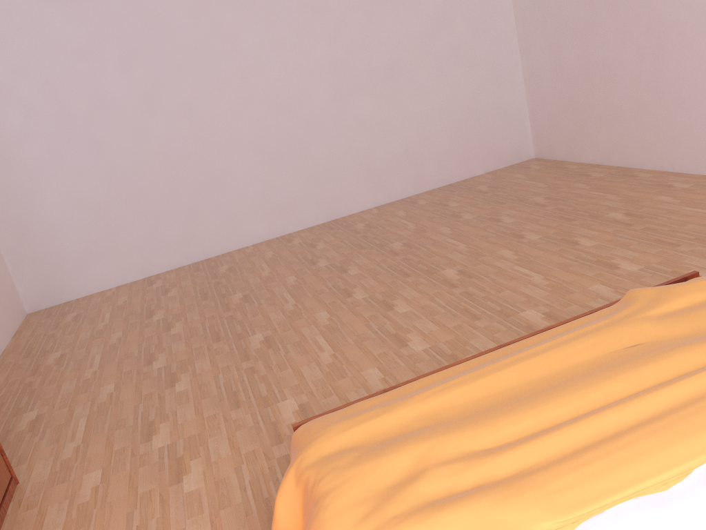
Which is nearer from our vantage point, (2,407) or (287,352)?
(287,352)

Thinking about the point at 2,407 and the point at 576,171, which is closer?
the point at 2,407

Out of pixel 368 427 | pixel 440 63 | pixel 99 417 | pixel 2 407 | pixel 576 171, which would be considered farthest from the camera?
pixel 440 63

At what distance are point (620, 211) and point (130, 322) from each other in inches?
125

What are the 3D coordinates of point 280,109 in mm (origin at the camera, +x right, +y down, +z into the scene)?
(-598, -1278, 5025)

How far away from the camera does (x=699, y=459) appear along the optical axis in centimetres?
119

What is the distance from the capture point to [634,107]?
446 cm

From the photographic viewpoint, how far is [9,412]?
3.03 m

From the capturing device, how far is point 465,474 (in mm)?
1285

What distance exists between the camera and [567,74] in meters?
5.04

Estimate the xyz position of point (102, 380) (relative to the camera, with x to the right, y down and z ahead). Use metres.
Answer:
(-1.29, 0.59, 3.14)

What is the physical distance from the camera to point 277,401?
98.0 inches

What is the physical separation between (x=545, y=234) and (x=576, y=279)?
78cm

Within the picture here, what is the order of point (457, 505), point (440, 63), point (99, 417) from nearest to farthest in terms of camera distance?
point (457, 505) → point (99, 417) → point (440, 63)

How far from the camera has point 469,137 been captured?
221 inches

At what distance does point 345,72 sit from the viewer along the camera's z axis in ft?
16.8

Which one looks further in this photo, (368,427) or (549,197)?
(549,197)

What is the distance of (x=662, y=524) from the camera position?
3.51 feet

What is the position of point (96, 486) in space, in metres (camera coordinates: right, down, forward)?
(-0.93, 0.80, 2.21)

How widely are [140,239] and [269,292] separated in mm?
1619

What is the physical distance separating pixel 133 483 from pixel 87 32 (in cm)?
358

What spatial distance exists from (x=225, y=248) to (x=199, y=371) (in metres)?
2.30

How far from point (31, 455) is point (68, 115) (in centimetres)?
287
